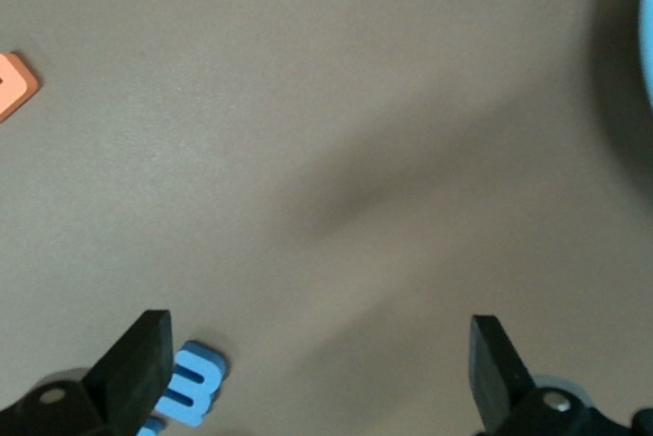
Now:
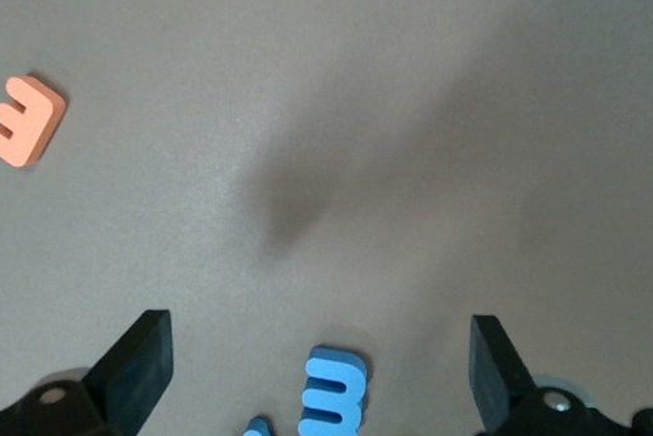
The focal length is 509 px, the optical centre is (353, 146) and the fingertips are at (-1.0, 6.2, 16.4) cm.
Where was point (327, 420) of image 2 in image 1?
[181, 402]
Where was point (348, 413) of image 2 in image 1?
[200, 400]
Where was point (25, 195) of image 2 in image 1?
out of view
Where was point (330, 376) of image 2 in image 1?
[193, 368]
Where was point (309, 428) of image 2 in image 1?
[164, 405]
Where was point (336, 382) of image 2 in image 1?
[197, 374]
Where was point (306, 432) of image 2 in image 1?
[161, 407]
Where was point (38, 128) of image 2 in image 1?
[8, 101]
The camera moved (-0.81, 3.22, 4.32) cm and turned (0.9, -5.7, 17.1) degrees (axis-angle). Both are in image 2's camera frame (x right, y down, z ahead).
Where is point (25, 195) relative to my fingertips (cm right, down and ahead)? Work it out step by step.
Match in image 1: out of view, so can't triangulate
Depth by eye ≈ 20.1 cm
Right of the camera ≈ -13.1 cm
Down from the camera ≈ 1.9 cm
Offset = (right, down, depth) − fingertips = (-13.1, 1.9, 20.1) − (-1.0, 6.2, 16.4) = (-12.1, -4.3, 3.7) cm
If I closed now, would that point be between the fingertips? no
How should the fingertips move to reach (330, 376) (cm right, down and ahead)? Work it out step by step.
Match in image 1: (193, 368)
Lens distortion: small
Corrected for the turn = (193, 368) rotated by (-0.9, 5.7, -17.1) degrees = (317, 403)
Shift in y = 403 − 376 = 27 px
Pixels from centre = 403 − 146 = 257 px
Depth = (focal length × move down − pixels from centre × move ahead) ÷ shift = (509 × 3.22 − 257 × 4.32) ÷ 27 = (1638.98 − 1110.24) ÷ 27 = 528.74 ÷ 27 = 19.6 cm
Right of the camera = (x − centre x) × depth ÷ focal length = (330 − 353) × 19.6 ÷ 509 = -0.9 cm
Down from the camera = (y − centre y) × depth ÷ focal length = (376 − 146) × 19.6 ÷ 509 = 8.9 cm
Offset = (right, down, depth) − fingertips = (-0.9, 8.9, 19.6) − (-1.0, 6.2, 16.4) = (0.1, 2.7, 3.2) cm
If I closed now, would that point be between the fingertips? no
